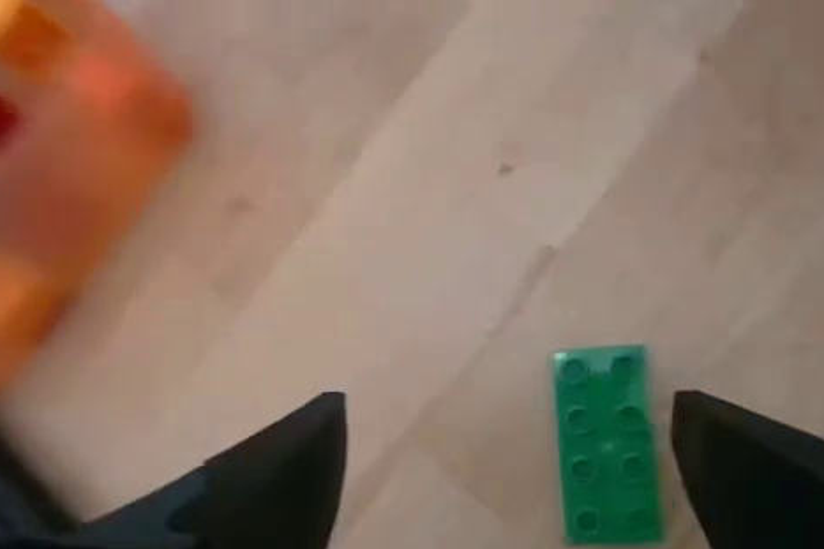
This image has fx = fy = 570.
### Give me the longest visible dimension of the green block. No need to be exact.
6 cm end to end.

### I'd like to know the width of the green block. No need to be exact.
Something like 3 cm.

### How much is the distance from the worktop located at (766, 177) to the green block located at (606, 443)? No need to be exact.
~11 cm

